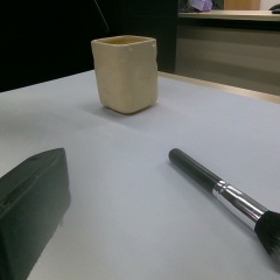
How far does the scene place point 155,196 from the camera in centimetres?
24.1

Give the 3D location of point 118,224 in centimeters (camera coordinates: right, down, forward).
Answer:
(-1.7, 7.1, 21.6)

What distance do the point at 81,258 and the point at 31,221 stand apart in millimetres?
140

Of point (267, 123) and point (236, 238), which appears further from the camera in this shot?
point (267, 123)

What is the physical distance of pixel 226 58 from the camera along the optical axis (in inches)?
59.20

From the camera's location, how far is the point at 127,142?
1.104 feet

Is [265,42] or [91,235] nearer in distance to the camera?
[91,235]

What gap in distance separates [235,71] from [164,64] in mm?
457

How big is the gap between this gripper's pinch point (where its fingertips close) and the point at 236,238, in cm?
11.8

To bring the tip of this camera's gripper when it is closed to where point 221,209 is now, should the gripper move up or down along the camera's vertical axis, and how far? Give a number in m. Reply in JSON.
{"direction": "down", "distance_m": 0.055}

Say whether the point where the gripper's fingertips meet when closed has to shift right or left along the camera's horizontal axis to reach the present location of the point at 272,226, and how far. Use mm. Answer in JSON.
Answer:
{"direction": "right", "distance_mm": 72}

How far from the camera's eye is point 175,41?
1.406 metres

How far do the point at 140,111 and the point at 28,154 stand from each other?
0.590 ft

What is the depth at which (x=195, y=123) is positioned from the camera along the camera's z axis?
1.218ft

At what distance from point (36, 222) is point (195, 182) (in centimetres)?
20.1

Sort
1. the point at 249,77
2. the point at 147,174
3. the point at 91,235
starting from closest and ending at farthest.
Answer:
the point at 91,235
the point at 147,174
the point at 249,77

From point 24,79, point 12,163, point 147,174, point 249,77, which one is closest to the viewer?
point 147,174

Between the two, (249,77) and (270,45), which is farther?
(249,77)

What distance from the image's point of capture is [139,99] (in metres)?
0.409

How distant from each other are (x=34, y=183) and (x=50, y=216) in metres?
0.014

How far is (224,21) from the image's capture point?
1.399m

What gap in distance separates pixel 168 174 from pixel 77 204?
9.5cm

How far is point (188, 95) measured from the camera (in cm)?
47.5

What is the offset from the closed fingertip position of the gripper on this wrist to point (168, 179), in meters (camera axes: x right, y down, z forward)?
(0.009, 0.034, 0.152)

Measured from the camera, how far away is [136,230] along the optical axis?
0.209 metres

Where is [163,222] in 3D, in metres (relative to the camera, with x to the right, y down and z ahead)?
(0.021, 0.069, 0.212)

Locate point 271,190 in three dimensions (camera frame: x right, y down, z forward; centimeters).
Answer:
(12.6, 4.9, 23.1)
